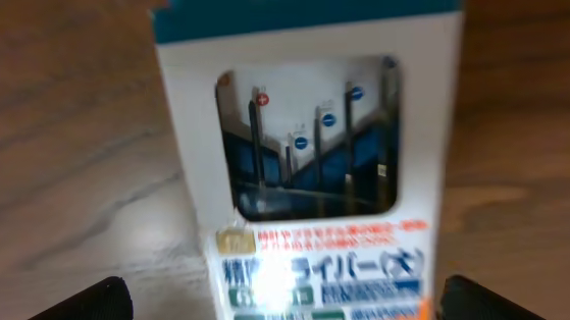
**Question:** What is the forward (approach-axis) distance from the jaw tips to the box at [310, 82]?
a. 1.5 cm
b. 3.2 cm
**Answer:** b

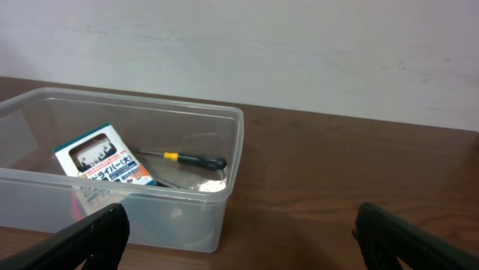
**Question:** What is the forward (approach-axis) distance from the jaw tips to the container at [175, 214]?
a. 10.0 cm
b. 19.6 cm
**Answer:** a

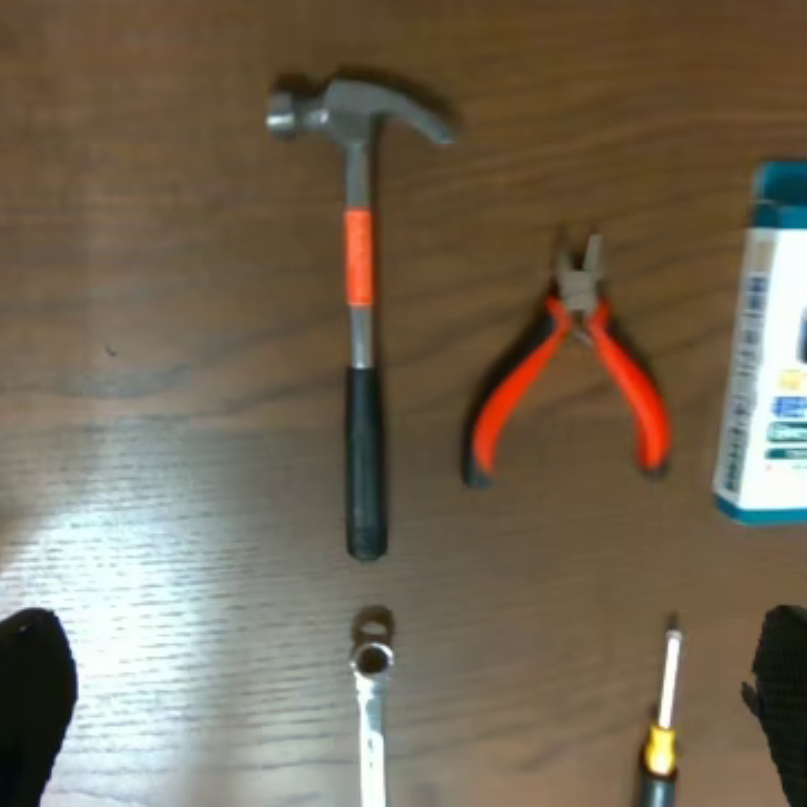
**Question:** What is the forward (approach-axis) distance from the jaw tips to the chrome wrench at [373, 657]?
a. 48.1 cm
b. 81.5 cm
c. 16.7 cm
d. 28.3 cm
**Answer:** c

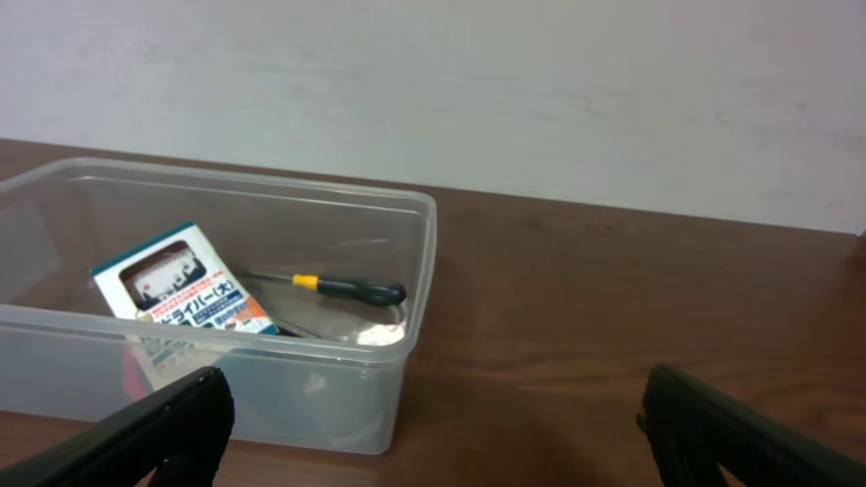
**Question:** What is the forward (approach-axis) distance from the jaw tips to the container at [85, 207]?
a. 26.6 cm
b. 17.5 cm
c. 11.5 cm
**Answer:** a

